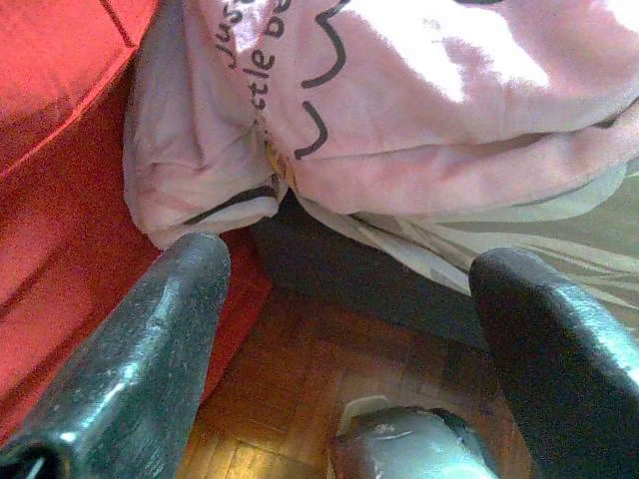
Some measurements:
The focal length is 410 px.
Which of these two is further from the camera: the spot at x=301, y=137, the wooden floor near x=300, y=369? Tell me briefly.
That's the wooden floor near x=300, y=369.
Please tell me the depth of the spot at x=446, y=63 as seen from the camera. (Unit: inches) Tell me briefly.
The spot at x=446, y=63 sits about 6.8 inches away.
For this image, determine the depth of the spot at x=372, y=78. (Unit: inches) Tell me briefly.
Around 7.5 inches.
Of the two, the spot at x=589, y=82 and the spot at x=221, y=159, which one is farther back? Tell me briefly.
I think the spot at x=221, y=159.
